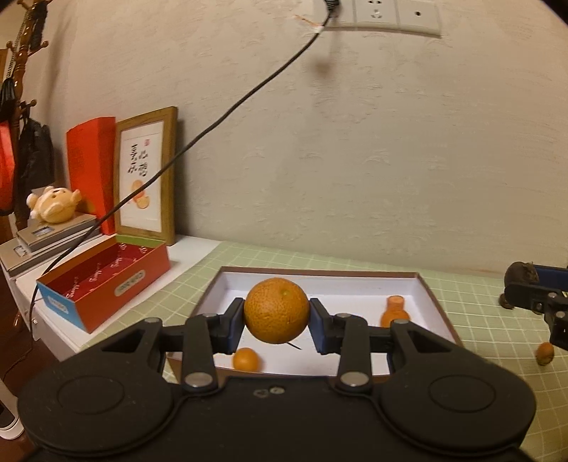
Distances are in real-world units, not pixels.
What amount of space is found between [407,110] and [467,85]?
0.150 m

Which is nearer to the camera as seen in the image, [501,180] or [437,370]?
[437,370]

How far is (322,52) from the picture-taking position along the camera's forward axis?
17.03 inches

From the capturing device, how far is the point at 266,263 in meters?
0.532

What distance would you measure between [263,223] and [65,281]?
469 millimetres

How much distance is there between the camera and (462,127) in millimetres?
390

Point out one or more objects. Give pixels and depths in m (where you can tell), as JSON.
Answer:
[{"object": "bench", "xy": [199, 248], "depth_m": 0.612}, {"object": "red box", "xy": [106, 280]}, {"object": "plush toy", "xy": [53, 204], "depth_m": 0.584}, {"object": "green checked mat", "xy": [479, 295], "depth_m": 0.390}, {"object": "small orange fruit", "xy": [245, 359], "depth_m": 0.268}, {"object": "tray", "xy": [422, 284], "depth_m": 0.373}]

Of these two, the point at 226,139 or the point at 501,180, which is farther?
the point at 226,139

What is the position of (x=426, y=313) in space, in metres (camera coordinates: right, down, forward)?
(0.219, 0.109, 0.342)

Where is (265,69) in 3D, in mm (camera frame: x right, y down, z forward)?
(-30, -366, 484)

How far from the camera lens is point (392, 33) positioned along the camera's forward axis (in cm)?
36.7

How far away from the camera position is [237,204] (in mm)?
626

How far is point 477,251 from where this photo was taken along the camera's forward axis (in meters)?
0.456

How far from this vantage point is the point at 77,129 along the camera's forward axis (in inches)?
24.40

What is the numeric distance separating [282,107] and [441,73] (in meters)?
0.340

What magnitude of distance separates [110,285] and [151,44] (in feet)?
2.199

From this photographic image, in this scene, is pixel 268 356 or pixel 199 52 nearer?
pixel 268 356

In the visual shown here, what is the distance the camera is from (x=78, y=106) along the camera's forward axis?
733 mm
